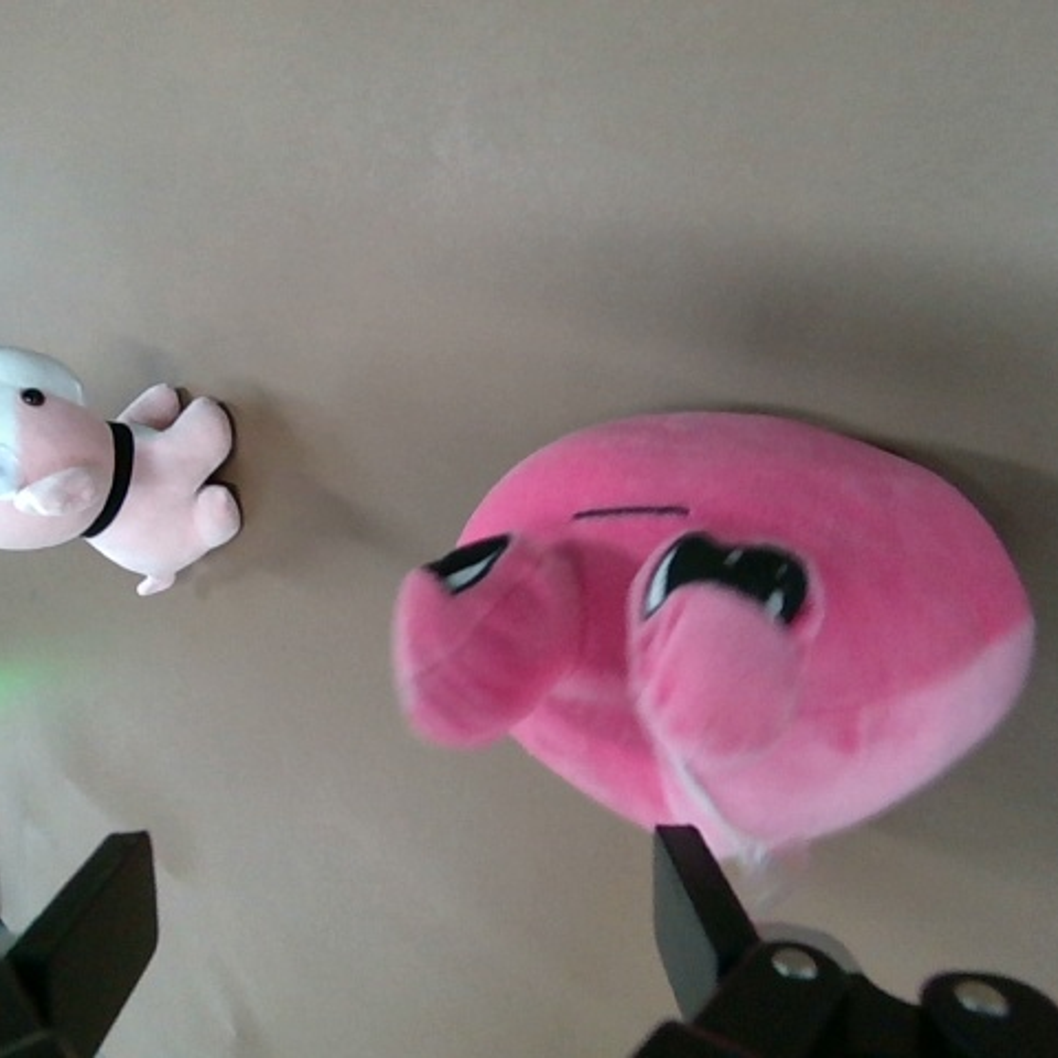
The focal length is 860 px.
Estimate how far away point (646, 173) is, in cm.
34.5
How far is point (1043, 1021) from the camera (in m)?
0.09
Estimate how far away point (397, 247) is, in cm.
43.2
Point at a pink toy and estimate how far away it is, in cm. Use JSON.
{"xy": [743, 622], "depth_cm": 22.1}
